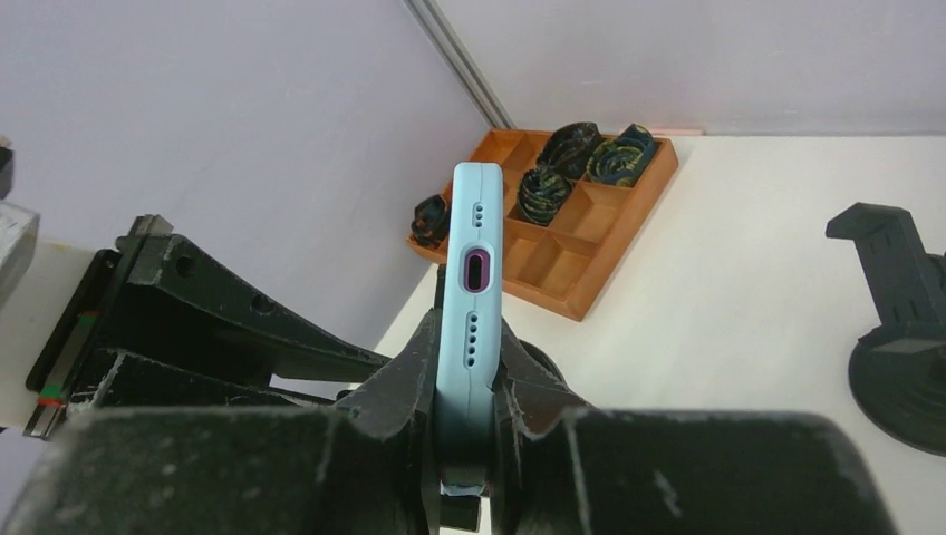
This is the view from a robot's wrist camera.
Query: Find the depth of the phone. Answer in cm. Format: JSON
Result: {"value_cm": 10.5}
Query: Could you tell me the width of the phone (cm)? Format: JSON
Result: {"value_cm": 1.2}
Query: What is the longest measurement of the phone (cm)? Format: JSON
Result: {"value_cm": 7.4}
